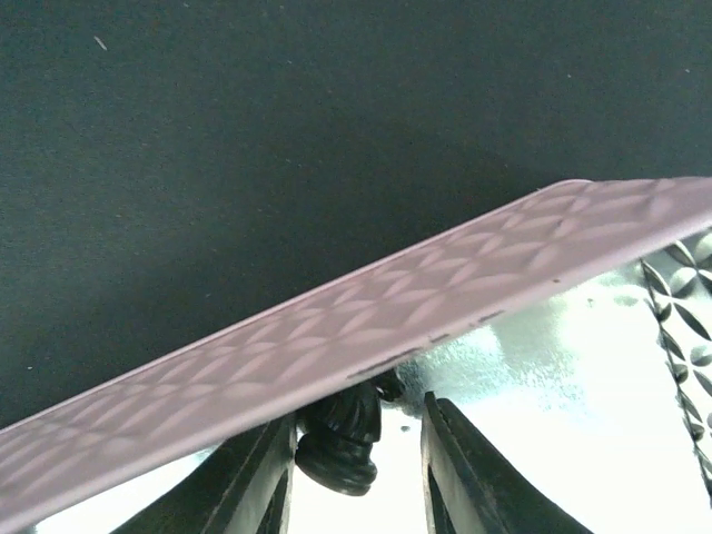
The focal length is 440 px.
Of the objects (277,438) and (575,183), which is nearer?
(277,438)

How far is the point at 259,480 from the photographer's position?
0.067 m

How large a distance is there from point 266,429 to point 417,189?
0.058 metres

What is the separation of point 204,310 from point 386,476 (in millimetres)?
60

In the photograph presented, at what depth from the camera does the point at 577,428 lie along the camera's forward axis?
0.110 metres

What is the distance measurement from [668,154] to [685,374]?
0.174 feet

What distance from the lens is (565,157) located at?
99 mm

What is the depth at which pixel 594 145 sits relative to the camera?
0.326 feet

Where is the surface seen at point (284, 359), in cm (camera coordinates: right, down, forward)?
(-1.1, 1.3, 6.3)

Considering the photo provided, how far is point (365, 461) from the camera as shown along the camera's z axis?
0.092 metres

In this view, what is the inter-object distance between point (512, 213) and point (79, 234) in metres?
0.091

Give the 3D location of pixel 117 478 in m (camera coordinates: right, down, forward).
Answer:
(-0.028, 0.024, 0.050)

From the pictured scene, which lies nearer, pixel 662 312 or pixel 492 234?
pixel 492 234

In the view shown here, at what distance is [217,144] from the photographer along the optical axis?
91 mm

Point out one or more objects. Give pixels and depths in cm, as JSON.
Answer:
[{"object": "pink tin", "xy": [334, 335], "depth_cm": 6.4}, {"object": "counter", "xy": [277, 132], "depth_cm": 9.2}, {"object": "table", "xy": [223, 132], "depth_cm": 9.1}]

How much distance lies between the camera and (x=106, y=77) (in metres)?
0.087

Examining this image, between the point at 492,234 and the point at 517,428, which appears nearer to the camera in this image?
the point at 492,234

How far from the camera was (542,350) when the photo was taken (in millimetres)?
106
